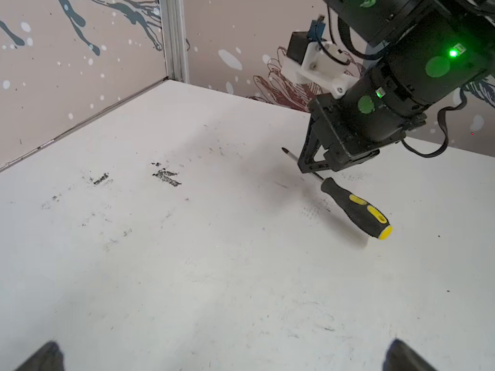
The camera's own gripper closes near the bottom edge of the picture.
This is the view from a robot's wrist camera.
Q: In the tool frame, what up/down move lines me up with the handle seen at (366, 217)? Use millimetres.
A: Down by 102 mm.
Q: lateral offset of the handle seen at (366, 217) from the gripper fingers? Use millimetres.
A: Right by 156 mm.
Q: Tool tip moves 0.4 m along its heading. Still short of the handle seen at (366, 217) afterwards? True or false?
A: False.
